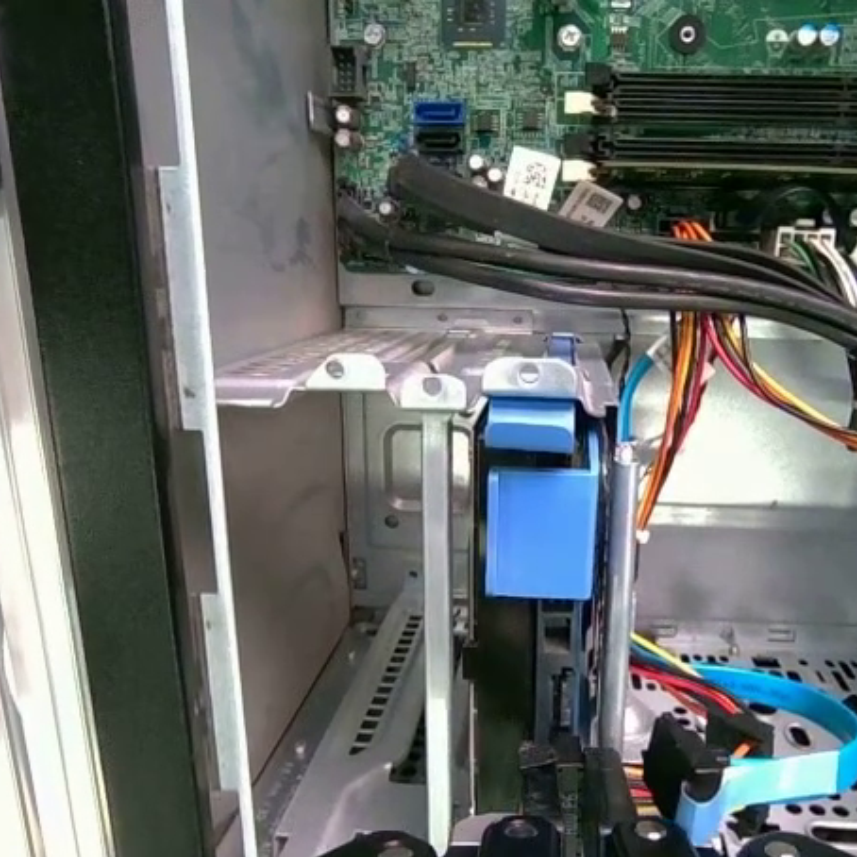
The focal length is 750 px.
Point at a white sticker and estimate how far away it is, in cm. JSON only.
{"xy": [533, 170], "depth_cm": 19.5}
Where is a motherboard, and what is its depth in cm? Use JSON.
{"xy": [725, 114], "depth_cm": 24.2}
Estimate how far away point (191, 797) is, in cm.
14.6
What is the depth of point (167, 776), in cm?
14.5
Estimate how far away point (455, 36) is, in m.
0.25
